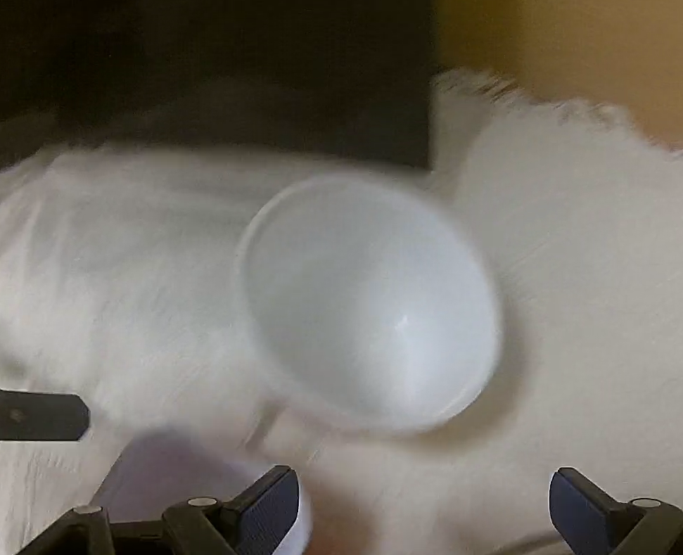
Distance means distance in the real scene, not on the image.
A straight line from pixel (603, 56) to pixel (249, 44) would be 28.0 centimeters long.
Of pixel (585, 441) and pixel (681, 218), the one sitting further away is pixel (681, 218).
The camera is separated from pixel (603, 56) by 36.5 centimeters.
